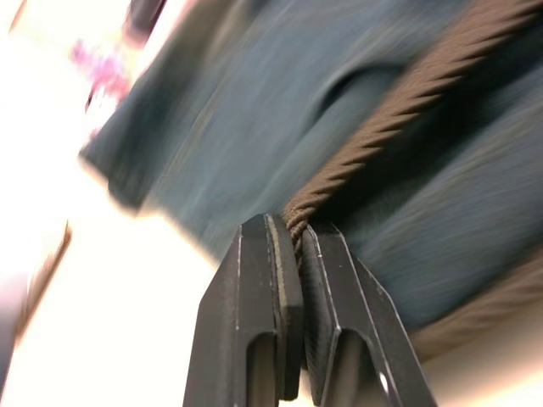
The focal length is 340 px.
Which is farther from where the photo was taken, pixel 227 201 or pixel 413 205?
pixel 227 201

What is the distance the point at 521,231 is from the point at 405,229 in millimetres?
22

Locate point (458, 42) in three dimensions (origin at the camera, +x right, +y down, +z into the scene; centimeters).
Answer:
(4.0, -3.3, 6.9)

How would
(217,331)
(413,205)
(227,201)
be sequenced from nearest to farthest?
1. (217,331)
2. (413,205)
3. (227,201)

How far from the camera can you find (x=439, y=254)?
69 mm

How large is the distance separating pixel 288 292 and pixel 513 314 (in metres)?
0.043

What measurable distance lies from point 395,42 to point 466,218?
5.1 centimetres

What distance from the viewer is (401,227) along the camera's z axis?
0.076 metres

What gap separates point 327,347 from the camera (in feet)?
0.198

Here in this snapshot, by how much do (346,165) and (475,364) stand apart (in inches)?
1.99

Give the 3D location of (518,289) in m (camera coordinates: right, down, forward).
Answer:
(0.046, 0.016, 0.060)

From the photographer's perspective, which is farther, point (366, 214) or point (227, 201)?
point (227, 201)

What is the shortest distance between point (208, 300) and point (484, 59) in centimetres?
7.4

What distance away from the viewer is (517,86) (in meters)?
0.068

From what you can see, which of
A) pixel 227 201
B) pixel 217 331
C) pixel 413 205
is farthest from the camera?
pixel 227 201

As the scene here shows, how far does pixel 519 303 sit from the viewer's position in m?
0.060

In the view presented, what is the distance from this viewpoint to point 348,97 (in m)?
0.095

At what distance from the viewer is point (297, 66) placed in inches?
5.27

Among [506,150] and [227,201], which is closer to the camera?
[506,150]

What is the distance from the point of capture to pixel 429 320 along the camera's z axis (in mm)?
70

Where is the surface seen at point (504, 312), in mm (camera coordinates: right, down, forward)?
(44, 21, 62)

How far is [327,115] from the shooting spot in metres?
0.100

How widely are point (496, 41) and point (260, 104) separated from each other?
0.097 m
